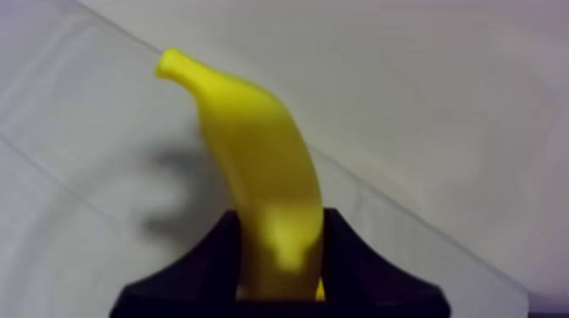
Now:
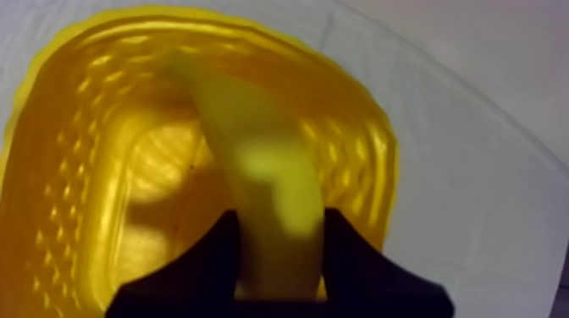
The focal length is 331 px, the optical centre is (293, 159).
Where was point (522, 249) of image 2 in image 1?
out of view
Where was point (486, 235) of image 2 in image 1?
out of view
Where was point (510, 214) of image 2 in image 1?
out of view
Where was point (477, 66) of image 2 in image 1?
[458, 228]
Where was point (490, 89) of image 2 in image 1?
[465, 241]
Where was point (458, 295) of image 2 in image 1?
out of view
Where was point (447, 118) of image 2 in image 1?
[431, 263]
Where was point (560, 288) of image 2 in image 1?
out of view
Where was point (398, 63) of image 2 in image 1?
[405, 228]
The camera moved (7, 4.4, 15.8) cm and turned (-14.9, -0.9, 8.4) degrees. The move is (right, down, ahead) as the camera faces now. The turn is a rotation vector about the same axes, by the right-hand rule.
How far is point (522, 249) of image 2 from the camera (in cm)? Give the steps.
In image 1: out of view, so can't triangulate
Depth ≈ 34.2 cm
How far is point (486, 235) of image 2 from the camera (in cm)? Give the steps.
In image 1: out of view, so can't triangulate
Depth ≈ 31.4 cm
